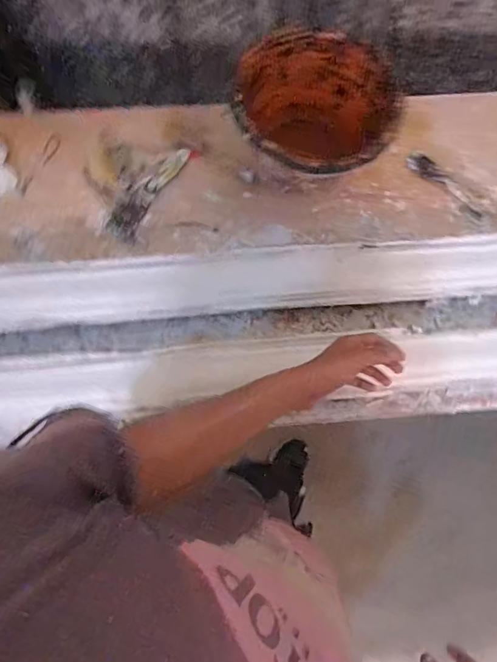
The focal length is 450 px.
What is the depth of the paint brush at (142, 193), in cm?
79.7
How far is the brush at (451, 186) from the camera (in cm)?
83.5
